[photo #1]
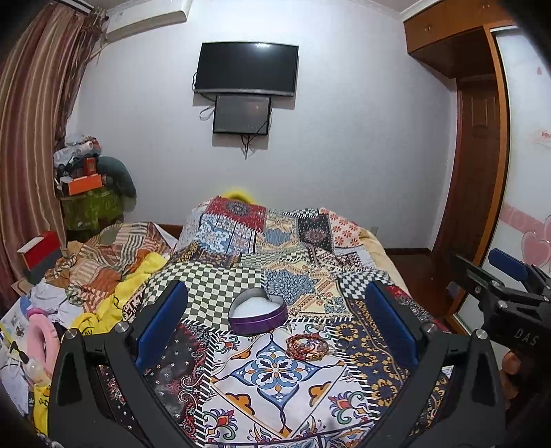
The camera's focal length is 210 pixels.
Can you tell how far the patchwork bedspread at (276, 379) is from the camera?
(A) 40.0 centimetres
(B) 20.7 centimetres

B

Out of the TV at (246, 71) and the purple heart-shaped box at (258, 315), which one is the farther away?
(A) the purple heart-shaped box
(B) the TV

B

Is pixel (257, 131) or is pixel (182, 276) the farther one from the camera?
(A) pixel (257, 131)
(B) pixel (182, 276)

A

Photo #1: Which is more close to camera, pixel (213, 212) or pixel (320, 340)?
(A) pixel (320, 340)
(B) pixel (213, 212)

A

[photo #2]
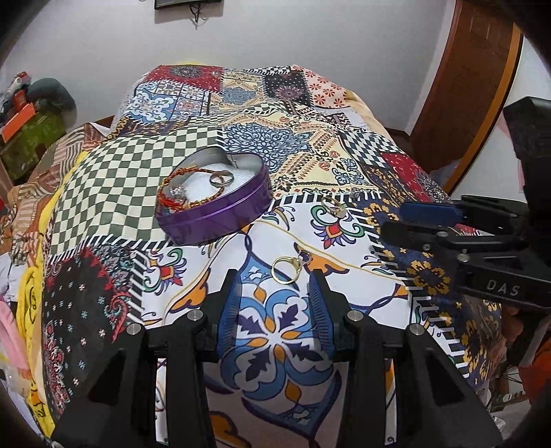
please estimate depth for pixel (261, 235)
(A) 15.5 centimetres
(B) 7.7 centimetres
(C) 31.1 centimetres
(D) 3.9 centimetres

A

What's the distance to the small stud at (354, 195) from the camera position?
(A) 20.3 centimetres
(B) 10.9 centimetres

A

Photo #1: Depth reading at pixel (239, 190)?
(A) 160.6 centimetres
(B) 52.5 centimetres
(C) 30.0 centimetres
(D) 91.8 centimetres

A

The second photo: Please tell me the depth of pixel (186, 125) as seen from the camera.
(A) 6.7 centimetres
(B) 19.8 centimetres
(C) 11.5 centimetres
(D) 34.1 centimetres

D

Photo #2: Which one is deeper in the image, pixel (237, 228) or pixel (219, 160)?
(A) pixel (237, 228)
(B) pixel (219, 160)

B

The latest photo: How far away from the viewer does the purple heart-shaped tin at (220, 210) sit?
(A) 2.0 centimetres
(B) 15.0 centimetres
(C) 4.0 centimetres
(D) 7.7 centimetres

B

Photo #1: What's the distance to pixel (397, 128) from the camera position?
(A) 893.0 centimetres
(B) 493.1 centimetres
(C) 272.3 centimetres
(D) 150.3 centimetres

D

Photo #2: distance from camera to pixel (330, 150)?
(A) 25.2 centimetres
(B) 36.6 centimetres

A

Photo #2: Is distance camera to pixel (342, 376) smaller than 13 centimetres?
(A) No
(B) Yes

B

